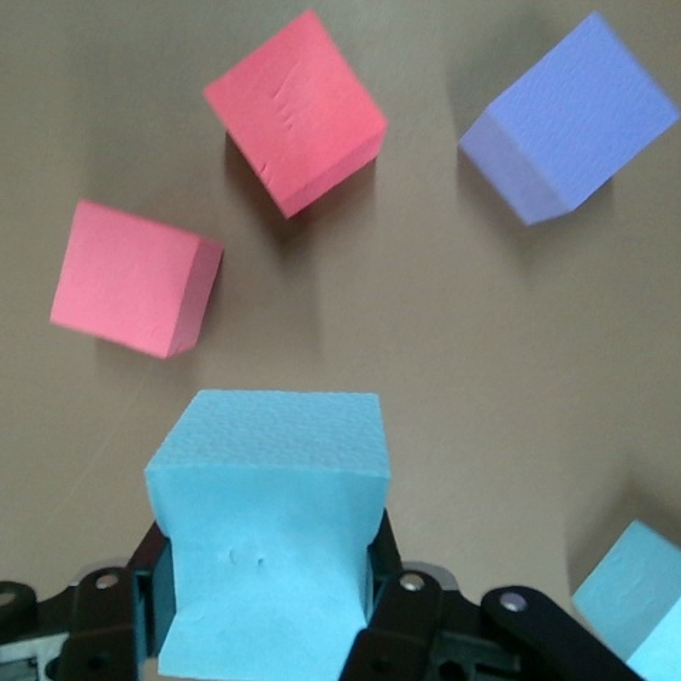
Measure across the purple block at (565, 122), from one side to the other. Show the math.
True span ≈ 5.9 cm
Edge pixels: (524, 76), (612, 176)
Apparent span = √((612 − 524)² + (176 − 76)²) = 133 px
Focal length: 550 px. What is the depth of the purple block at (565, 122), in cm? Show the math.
Distance = focal length × true span ÷ apparent span = 550 × 5.9 ÷ 133 = 24.4 cm
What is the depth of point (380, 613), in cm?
10.4
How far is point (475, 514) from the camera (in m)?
0.323
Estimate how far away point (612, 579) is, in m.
0.308
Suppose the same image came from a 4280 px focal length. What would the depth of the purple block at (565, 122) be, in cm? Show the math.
Distance = focal length × true span ÷ apparent span = 4280 × 5.9 ÷ 133 = 189.9 cm
